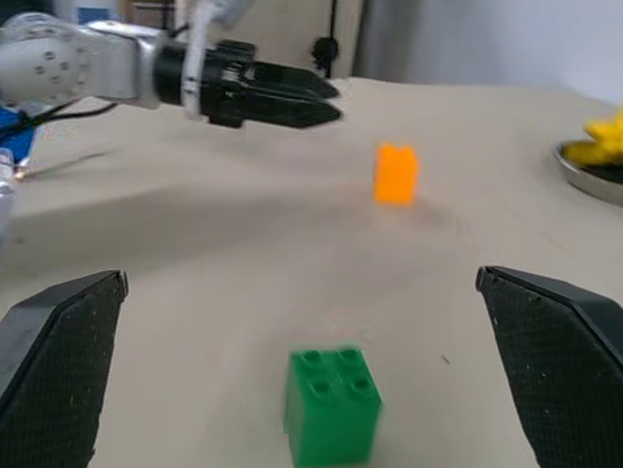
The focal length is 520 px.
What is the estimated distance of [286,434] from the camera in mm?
228

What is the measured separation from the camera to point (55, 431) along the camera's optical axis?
0.067 meters

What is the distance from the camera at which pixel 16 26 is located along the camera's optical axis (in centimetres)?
34.5

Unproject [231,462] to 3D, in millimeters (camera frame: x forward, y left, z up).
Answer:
(213, 34, -95)

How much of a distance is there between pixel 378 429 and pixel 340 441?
0.111 ft

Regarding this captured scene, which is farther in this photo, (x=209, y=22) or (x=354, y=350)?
(x=209, y=22)

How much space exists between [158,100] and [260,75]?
0.272 feet

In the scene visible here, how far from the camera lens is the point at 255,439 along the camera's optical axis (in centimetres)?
22.4

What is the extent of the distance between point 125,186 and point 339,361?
27.3cm

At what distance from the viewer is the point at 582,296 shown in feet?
0.263

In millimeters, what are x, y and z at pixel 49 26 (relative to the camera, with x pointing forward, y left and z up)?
(347, 181, 143)

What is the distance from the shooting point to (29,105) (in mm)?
369

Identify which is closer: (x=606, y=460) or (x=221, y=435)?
(x=606, y=460)

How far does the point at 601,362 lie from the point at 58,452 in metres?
0.073

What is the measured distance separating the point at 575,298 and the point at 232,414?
0.187m

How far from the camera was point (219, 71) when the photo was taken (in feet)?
1.217

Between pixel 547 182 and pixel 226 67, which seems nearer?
pixel 226 67

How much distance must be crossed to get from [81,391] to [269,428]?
0.547 feet

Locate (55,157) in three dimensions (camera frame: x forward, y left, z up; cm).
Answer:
(44.8, 22.8, 6.8)

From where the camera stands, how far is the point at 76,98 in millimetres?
375

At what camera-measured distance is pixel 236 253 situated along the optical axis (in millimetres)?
347

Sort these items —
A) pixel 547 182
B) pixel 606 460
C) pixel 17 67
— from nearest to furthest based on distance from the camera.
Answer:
1. pixel 606 460
2. pixel 17 67
3. pixel 547 182

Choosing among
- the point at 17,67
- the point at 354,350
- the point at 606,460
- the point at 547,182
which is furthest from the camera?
the point at 547,182
